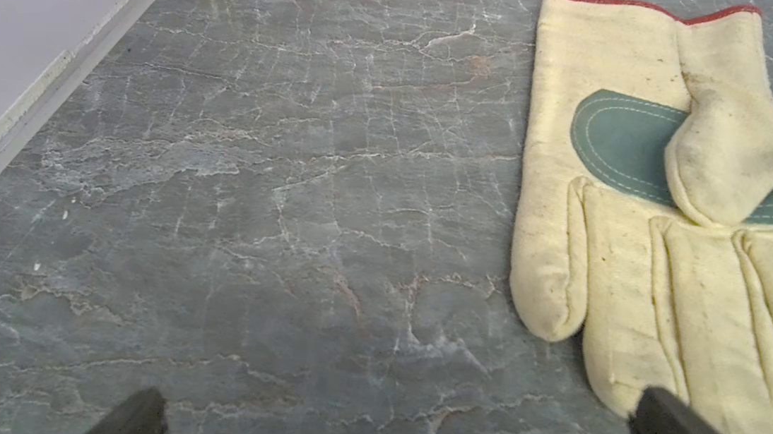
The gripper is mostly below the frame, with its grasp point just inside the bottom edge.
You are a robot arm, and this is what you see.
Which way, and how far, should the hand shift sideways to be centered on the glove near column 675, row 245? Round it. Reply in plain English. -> That's 0.12 metres right.
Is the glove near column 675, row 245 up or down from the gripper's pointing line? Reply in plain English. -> Move down.
